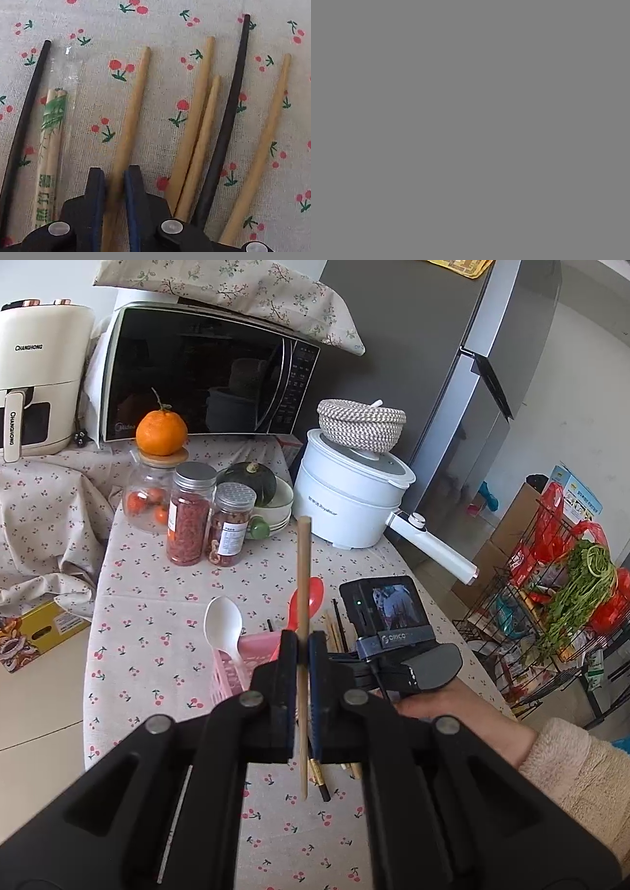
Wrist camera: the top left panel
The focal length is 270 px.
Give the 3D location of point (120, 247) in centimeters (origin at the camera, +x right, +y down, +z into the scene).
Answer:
(-1.5, 5.7, 11.8)

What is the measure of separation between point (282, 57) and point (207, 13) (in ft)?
0.180

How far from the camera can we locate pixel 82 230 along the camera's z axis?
77 millimetres

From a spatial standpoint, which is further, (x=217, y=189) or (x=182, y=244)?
(x=217, y=189)

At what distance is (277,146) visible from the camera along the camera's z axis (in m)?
0.136

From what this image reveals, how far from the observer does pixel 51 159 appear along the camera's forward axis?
12.4cm

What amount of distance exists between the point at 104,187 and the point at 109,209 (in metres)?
0.012

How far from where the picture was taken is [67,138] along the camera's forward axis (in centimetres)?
13.0

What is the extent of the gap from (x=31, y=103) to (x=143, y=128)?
0.198 feet

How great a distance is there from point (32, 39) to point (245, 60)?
127mm

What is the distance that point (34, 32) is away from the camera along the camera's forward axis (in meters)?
0.147

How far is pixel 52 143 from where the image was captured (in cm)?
12.6

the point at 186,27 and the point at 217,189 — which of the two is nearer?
the point at 217,189

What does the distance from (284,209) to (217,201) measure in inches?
1.51

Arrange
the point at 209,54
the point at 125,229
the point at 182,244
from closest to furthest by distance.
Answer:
1. the point at 182,244
2. the point at 125,229
3. the point at 209,54

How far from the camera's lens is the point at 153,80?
143mm

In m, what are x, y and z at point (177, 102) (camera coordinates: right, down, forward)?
(0.011, -0.012, 0.140)

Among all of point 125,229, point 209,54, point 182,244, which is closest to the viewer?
point 182,244

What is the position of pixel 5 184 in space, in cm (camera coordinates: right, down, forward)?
(-7.3, 3.0, 11.9)

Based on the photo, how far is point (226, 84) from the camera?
145 millimetres

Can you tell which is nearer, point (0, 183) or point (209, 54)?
point (0, 183)

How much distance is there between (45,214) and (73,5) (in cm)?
12.4

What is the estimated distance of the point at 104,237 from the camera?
0.387 ft
